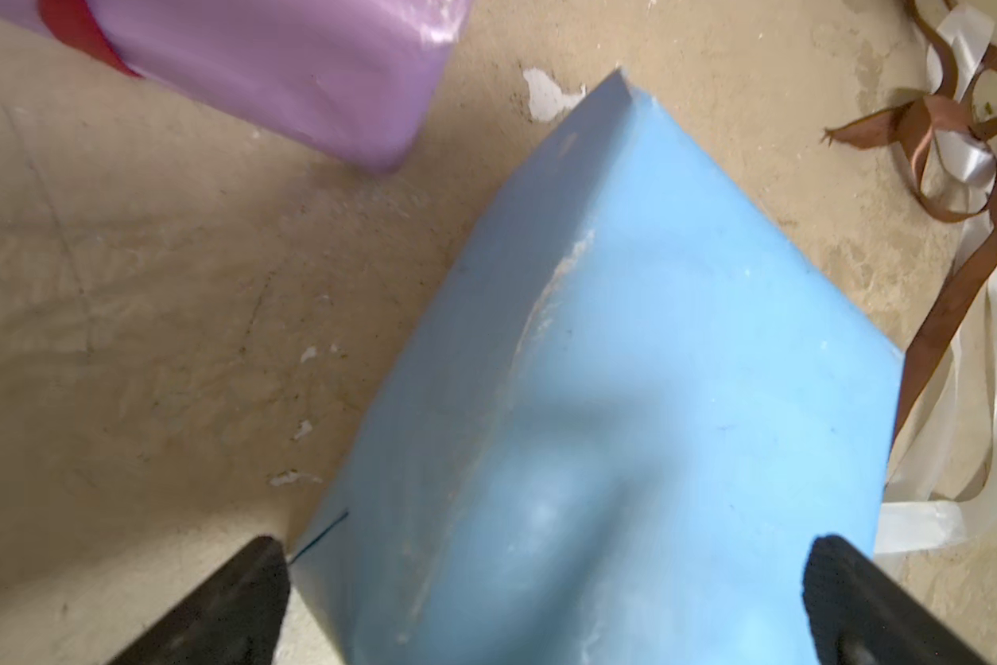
Prompt: Determine the lateral and vertical displacement of the end effector required to align it with the smooth light blue box at (630, 418) in the gripper's own frame.
Response: 16 millimetres to the right / 8 millimetres up.

Prompt: Determine the lateral and vertical displacement of the end effector required to align it with the lilac box at (306, 37) in the gripper's own frame.
Response: 53 millimetres to the left / 77 millimetres up.

Prompt: Along the tool's pointing axis, how far past the tip is the lilac box at (306, 37)?
Response: 59 millimetres.

Prompt: In the direction the gripper is pointing, how far off is the smooth light blue box at (630, 418)?
Response: 28 millimetres.

